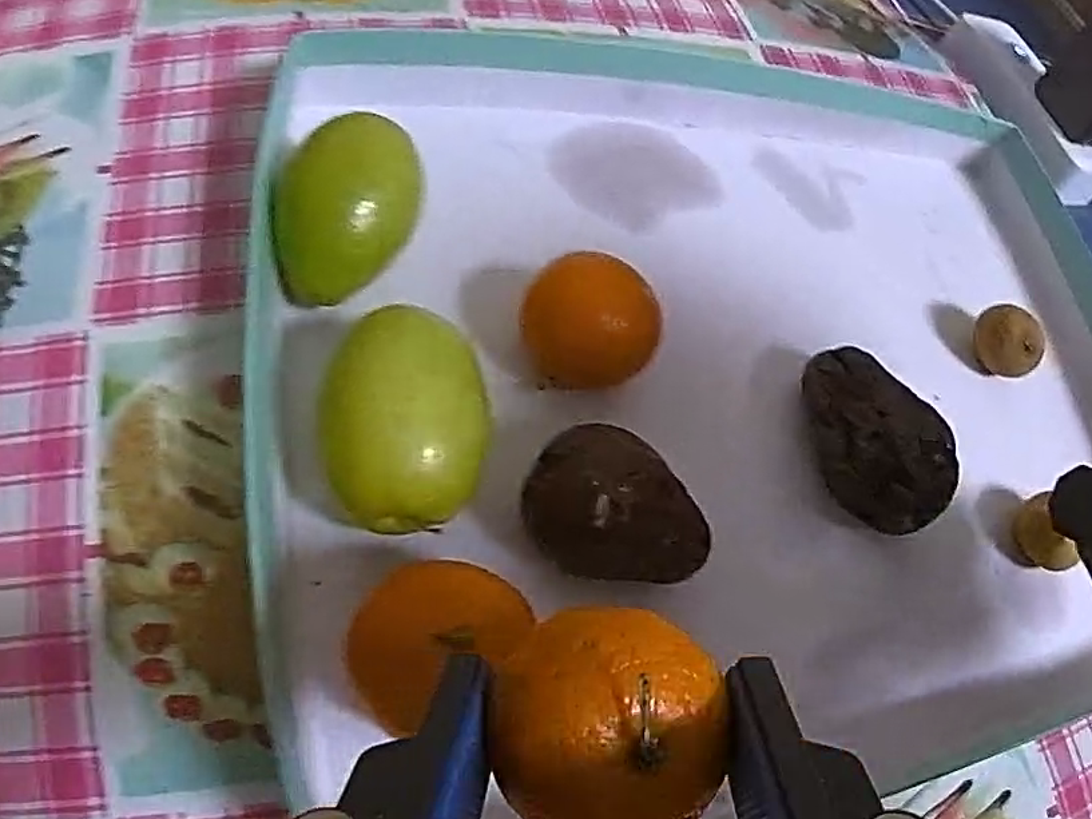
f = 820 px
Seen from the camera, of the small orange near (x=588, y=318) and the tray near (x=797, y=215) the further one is the tray.
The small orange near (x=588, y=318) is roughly 3.4 cm across.
